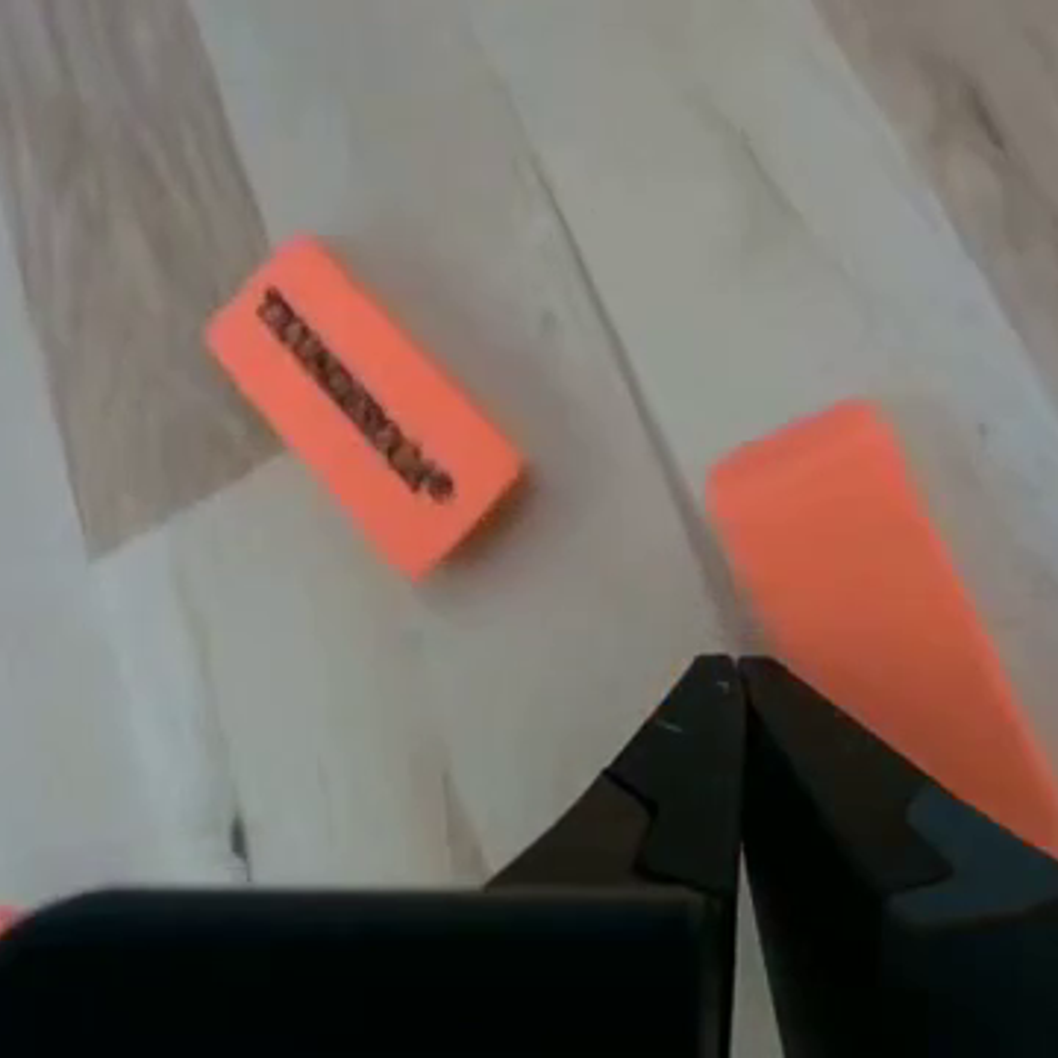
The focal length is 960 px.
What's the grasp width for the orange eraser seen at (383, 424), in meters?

Best guess: 0.021m.

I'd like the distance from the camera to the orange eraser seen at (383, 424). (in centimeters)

Somewhere near 12.3cm.

